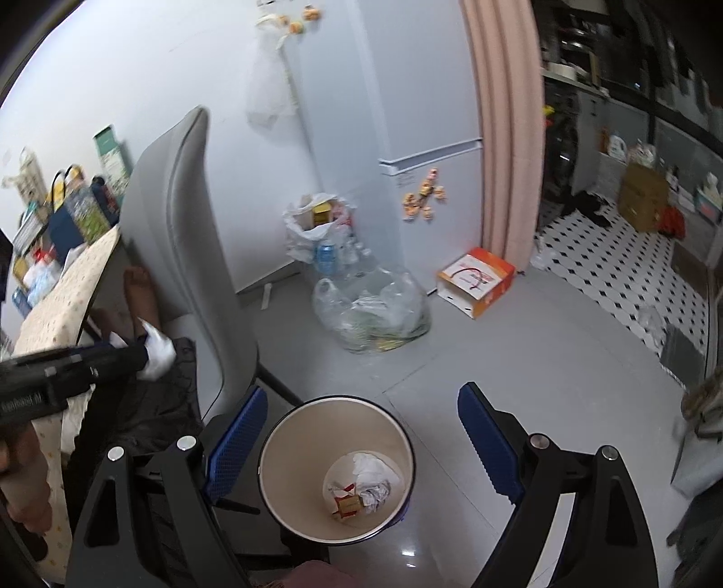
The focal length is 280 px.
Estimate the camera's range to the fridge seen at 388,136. 63.1 cm
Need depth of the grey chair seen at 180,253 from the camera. 31.9 cm
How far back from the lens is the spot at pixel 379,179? 77.4 cm
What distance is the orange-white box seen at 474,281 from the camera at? 97.6 cm
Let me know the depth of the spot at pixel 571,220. 132.2 cm
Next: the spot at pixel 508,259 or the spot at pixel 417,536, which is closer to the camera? The spot at pixel 417,536
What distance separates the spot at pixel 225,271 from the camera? 43.9 cm
